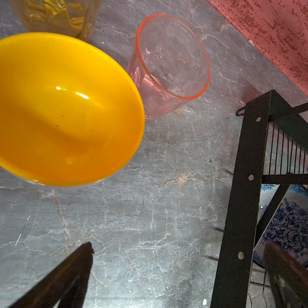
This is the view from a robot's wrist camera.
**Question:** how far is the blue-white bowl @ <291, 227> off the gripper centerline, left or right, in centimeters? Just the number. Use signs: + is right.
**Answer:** 16.0

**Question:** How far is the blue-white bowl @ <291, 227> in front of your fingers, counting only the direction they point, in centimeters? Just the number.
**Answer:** 11.0

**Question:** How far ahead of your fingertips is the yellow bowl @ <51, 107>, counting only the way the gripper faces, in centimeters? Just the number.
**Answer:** 10.4

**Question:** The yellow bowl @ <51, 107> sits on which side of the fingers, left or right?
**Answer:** left

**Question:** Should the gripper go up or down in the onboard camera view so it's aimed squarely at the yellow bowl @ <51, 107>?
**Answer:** up

